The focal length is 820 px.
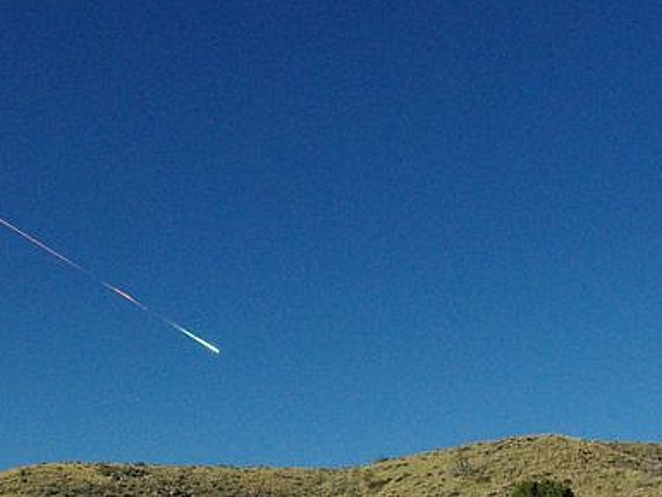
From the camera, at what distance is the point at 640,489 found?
5728 centimetres

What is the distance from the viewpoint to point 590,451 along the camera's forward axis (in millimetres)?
72286

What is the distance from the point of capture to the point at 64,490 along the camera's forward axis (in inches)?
2532

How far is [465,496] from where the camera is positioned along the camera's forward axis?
207ft

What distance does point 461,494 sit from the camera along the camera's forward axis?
63.9 meters

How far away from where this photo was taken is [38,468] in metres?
73.1
